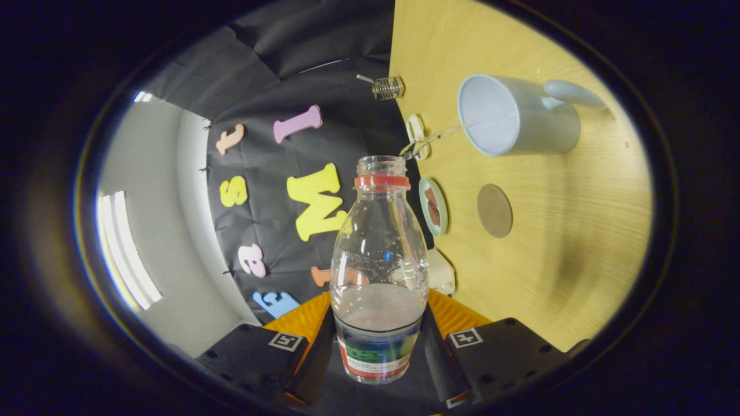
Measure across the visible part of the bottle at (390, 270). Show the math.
True size ≈ 5.4 cm
Endpoints: (331, 270), (428, 270)
Apparent size = 428 - 331 = 97 px
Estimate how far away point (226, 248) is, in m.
1.003
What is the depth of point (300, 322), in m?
0.088
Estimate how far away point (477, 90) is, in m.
0.117
